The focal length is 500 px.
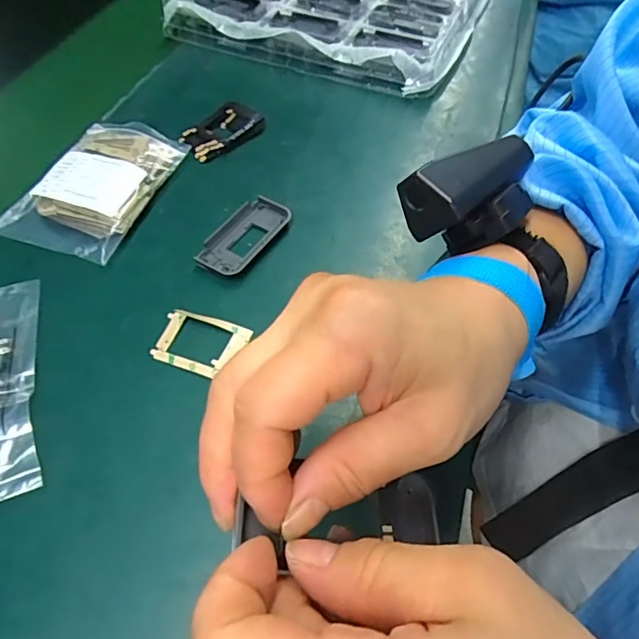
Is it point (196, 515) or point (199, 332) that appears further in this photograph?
point (199, 332)

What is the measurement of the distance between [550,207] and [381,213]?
16.2 centimetres

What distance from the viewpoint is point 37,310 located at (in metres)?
0.335

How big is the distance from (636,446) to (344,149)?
0.322 metres

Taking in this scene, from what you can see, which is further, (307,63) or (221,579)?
(307,63)

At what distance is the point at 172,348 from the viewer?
322mm

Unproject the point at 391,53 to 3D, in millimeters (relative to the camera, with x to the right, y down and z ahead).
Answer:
(68, -251, 459)

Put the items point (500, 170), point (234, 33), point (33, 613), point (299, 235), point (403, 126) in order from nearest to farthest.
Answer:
point (500, 170), point (33, 613), point (299, 235), point (403, 126), point (234, 33)

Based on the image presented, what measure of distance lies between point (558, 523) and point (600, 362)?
0.113 metres

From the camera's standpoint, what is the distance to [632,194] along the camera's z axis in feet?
0.773

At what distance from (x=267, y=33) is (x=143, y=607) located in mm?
491

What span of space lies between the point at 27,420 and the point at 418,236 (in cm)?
22.8

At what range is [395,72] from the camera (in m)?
0.469

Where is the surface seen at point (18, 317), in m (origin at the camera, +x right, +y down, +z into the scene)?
(-0.188, -0.002, 0.331)

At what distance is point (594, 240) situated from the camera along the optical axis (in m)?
0.238

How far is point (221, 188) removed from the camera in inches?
16.03

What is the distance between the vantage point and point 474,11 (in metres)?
0.553

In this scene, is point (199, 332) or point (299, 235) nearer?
point (199, 332)

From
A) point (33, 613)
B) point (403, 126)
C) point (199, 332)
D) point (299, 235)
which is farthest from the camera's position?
point (403, 126)

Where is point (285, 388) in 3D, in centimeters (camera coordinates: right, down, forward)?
(-1.0, 2.0, 15.2)

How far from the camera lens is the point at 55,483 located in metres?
0.271

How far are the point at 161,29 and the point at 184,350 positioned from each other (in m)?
0.399

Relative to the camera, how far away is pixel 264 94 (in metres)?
0.488
